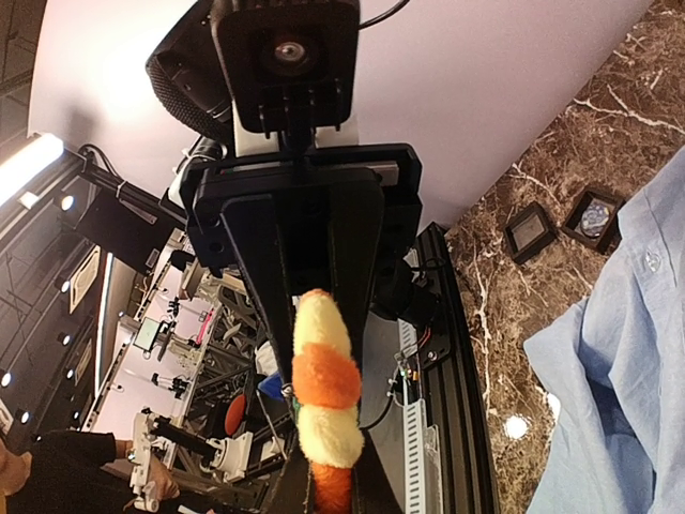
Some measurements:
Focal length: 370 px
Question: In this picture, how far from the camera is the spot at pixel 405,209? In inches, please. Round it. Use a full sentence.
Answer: From the lens, the spot at pixel 405,209 is about 6 inches away.

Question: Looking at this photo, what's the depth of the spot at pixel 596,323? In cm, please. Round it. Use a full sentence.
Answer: From the viewpoint of this photo, the spot at pixel 596,323 is 23 centimetres away.

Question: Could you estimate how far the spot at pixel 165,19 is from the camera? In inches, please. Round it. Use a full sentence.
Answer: Along the camera's viewing axis, the spot at pixel 165,19 is 19 inches out.

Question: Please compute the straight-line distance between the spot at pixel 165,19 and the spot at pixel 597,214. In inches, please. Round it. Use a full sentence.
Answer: The estimated distance from the spot at pixel 597,214 to the spot at pixel 165,19 is 28 inches.

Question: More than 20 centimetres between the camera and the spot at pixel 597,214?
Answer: Yep

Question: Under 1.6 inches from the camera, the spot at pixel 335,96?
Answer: Nope

